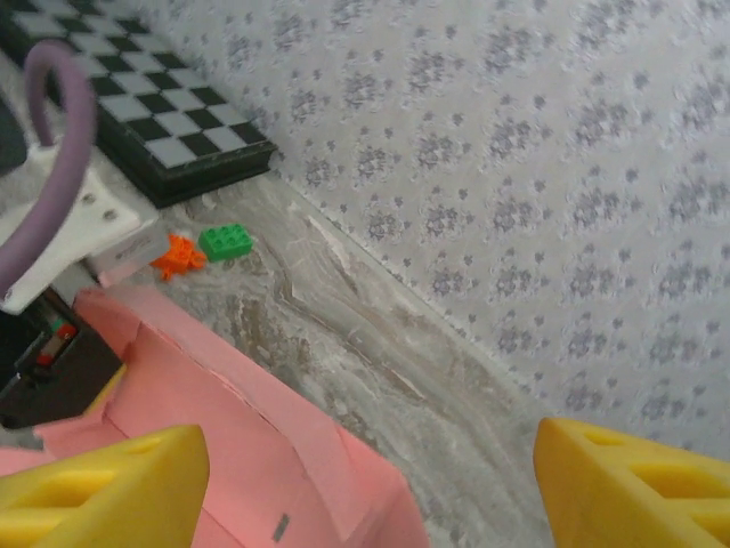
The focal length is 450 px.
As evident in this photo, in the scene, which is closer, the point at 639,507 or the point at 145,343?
the point at 639,507

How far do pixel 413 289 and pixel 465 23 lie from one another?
326 millimetres

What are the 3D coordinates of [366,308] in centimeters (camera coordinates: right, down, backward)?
(0.0, 4.2, -54.6)

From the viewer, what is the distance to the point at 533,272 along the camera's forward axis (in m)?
0.53

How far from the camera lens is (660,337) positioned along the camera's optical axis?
1.624ft

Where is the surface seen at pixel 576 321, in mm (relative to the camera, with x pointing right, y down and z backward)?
(253, 56, -534)

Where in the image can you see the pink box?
(245,450)

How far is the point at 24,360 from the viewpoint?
0.619ft

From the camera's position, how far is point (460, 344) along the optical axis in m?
0.58

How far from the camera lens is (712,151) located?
0.40m

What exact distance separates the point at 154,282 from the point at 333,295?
197mm

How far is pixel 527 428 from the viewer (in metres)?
0.55

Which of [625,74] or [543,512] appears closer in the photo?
[625,74]

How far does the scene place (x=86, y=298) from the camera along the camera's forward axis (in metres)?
0.24

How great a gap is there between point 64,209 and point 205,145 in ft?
1.39

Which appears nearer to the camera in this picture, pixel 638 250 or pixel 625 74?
pixel 625 74

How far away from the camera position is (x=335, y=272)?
559 millimetres

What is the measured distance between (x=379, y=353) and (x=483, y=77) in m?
0.32
